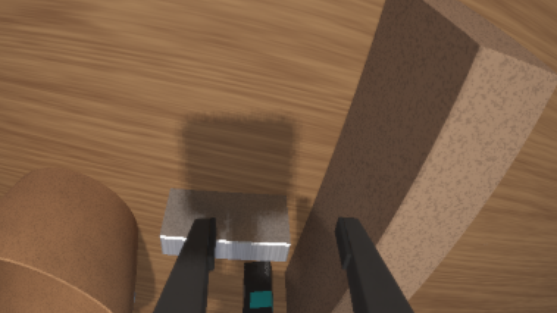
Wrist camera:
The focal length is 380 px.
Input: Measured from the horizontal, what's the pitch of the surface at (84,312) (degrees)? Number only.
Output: 85
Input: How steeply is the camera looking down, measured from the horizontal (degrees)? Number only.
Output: 51
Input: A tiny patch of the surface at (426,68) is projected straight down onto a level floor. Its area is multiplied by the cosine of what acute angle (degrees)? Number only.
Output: 90
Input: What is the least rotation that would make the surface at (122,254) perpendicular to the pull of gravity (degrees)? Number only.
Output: 84
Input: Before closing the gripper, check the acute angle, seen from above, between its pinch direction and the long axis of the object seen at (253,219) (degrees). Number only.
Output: 3
